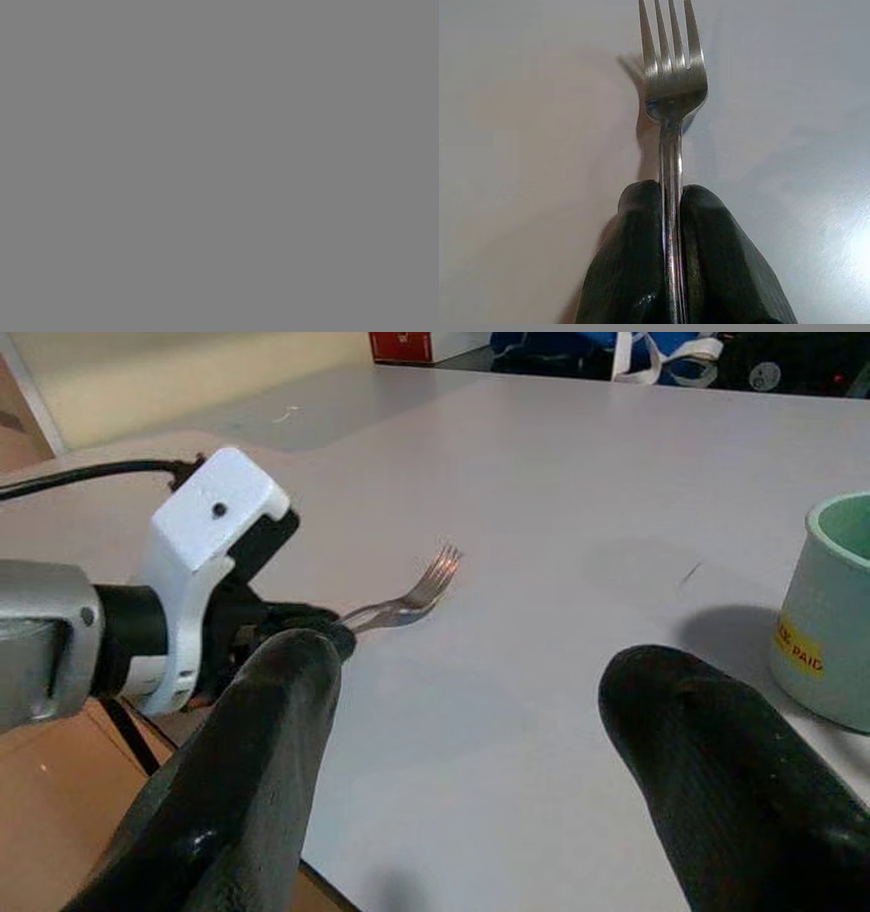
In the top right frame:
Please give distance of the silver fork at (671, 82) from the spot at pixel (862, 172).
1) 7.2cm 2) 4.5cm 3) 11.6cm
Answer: 1
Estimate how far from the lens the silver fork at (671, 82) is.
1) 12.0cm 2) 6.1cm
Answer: 1
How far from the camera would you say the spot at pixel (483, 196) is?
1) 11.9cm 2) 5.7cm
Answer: 1
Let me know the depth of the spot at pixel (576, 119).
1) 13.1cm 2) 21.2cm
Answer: 1
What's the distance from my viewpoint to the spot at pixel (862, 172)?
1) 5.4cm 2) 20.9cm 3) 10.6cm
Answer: 3
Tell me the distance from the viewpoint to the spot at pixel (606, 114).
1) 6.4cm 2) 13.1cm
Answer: 2
